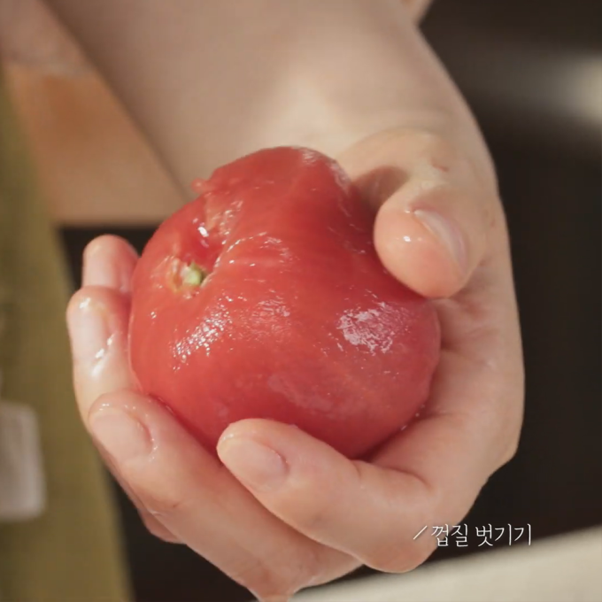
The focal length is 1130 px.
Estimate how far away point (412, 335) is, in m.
0.254
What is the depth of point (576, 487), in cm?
34.5
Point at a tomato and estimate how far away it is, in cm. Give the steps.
Pixel: (279, 309)
Edges: (165, 221), (414, 412)
Size in pixels = √((414 − 165)² + (412 − 221)²) = 314 px
Physical size ≈ 6.9 cm
Depth = focal length × physical size ÷ size in pixels = 1130 × 6.9 ÷ 314 = 24.8 cm
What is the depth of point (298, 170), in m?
0.263
